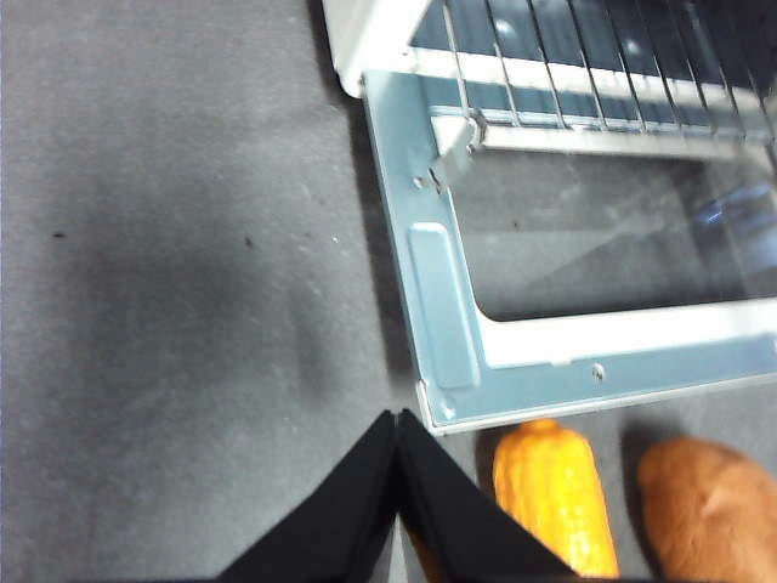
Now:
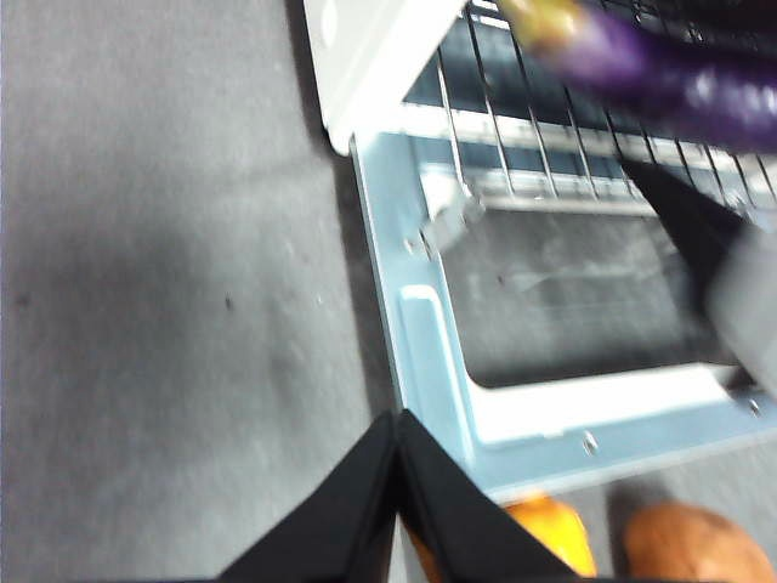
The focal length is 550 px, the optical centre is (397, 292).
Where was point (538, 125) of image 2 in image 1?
[548, 66]
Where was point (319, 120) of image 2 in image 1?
[332, 68]
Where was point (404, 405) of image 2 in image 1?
[412, 328]
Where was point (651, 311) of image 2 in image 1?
[672, 256]
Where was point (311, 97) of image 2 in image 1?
[324, 48]
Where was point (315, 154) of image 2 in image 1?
[329, 103]
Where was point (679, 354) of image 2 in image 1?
[701, 294]
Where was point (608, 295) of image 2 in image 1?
[627, 239]
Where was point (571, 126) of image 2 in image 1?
[583, 68]
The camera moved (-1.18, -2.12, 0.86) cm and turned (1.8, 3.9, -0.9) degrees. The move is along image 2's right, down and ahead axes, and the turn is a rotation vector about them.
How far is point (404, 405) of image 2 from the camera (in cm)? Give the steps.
In image 1: (412, 328)
Lens distortion: small
Without the rotation = (412, 328) rotated by (-1.8, -3.9, 0.9) degrees = (374, 345)
Shift in y = 345 - 405 = -60 px
Pixels from centre = 345 - 292 = 53 px
Depth = (focal length * move down - pixels from centre * move ahead) / shift = (550 * (-2.12) - 53 * 0.86) / (-60) = (-1166 - 45.58) / (-60) = -1211.58 / (-60) = 20.2 cm
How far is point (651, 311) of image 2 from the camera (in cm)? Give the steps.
In image 1: (672, 256)
Lens distortion: small
Without the rotation = (672, 256) rotated by (-1.8, -3.9, 0.9) degrees = (627, 278)
Shift in y = 278 - 311 = -33 px
Pixels from centre = 278 - 292 = -14 px
Depth = (focal length * move down - pixels from centre * move ahead) / shift = (550 * (-2.12) - (-14) * 0.86) / (-33) = (-1166 - (-12.04)) / (-33) = -1153.96 / (-33) = 35.0 cm
